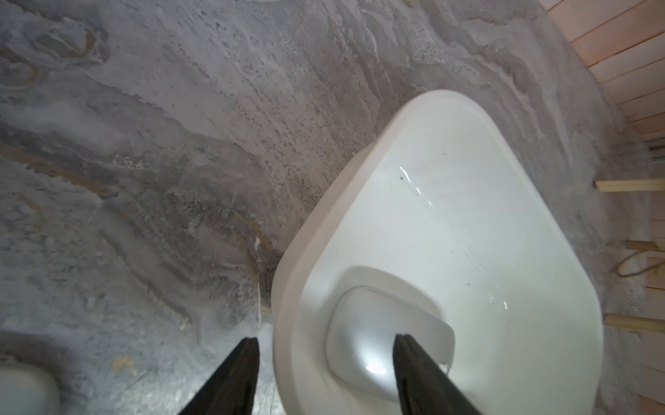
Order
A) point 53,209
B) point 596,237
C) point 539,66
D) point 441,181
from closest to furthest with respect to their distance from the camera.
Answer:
point 53,209 → point 441,181 → point 539,66 → point 596,237

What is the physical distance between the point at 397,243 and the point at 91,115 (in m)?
0.19

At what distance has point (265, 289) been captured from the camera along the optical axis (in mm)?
138

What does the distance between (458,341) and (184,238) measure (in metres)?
0.22

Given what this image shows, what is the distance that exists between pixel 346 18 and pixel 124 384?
24.0 centimetres

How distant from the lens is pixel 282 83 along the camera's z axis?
14.6 cm

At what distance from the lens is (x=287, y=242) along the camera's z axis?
0.473ft

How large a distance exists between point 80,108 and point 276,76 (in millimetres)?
96

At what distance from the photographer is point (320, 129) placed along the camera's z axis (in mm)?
156

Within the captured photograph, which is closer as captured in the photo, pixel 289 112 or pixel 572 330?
pixel 289 112

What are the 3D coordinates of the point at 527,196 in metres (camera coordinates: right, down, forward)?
(0.133, -0.010, 0.154)

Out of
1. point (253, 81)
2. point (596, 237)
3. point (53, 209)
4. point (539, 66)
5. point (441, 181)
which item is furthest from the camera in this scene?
point (596, 237)

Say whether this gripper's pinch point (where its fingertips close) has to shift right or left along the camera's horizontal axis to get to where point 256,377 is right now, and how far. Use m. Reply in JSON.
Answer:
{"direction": "left", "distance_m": 0.027}

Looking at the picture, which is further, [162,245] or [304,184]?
[304,184]

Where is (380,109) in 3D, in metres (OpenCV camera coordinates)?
(0.041, -0.073, 0.177)

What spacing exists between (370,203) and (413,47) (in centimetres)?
13.0

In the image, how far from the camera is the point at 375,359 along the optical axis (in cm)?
14.4

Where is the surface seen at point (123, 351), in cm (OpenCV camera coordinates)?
(-9.6, 6.2, 11.0)

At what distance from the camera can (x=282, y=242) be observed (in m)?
0.14

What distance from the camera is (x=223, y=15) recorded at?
0.13 metres

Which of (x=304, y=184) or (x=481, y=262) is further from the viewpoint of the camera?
(x=481, y=262)

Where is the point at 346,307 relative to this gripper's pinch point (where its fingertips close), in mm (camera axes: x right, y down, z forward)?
(12, 6, 50)

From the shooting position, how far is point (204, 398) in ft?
0.21

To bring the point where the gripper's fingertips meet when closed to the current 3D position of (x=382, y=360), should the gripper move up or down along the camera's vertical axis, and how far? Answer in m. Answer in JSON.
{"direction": "down", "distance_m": 0.035}

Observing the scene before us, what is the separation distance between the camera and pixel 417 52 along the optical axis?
19.4 cm

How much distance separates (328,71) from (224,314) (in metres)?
0.16

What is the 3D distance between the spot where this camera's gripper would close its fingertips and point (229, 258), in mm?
70
